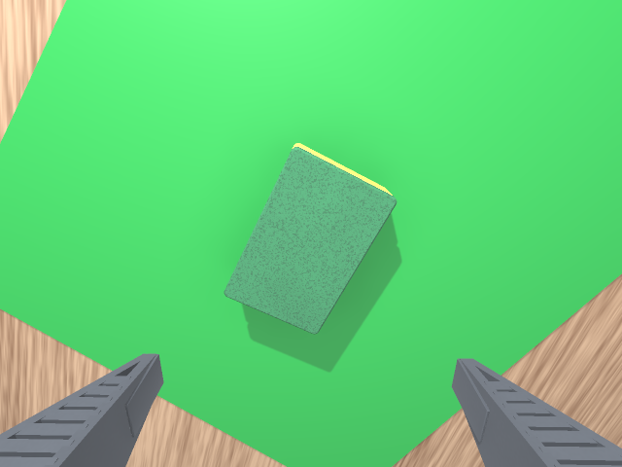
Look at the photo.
Quick one: depth of the sponge at pixel 309,239 in centimeters? Just the number.
17.6
Are the camera and point 519,288 separated by more than 37 centimeters?
nope
Does point 352,355 or point 452,203 sit farther from the camera?
point 352,355
depth check: point 59,19 vs point 237,325, which is farther
point 237,325
